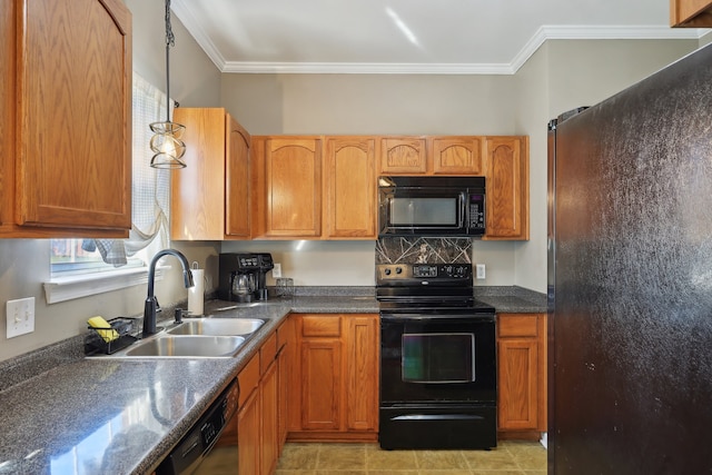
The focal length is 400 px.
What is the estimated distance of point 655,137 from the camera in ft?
2.14

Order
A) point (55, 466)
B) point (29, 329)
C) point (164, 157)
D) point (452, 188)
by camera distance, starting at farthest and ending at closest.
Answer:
point (452, 188) > point (164, 157) > point (29, 329) > point (55, 466)

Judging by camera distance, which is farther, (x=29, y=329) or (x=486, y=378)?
(x=486, y=378)

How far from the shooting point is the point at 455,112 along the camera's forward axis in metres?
3.24

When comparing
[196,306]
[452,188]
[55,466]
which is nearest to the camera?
[55,466]

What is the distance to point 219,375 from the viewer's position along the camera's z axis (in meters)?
1.28

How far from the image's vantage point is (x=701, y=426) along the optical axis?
569 mm

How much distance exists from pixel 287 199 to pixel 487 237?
148 centimetres

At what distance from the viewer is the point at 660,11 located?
8.09 ft

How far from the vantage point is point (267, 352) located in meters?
1.97

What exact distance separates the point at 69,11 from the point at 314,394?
2.29m

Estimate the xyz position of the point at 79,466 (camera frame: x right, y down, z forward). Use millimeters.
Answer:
(-524, 434, 764)

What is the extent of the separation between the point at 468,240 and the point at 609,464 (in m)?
2.50

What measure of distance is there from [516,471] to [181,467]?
2069mm

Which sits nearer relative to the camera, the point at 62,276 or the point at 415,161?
the point at 62,276

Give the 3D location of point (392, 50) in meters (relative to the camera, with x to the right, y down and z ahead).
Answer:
(0.26, -1.36, 2.94)

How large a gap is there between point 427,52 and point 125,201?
2.48m

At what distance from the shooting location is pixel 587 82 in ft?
8.74

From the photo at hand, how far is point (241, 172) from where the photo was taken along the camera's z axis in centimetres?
264

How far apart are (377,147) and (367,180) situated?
0.25 meters

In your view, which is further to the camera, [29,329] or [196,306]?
[196,306]

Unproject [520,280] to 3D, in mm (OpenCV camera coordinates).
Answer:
(1273, 336, 3127)

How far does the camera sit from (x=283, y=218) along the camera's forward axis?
290cm
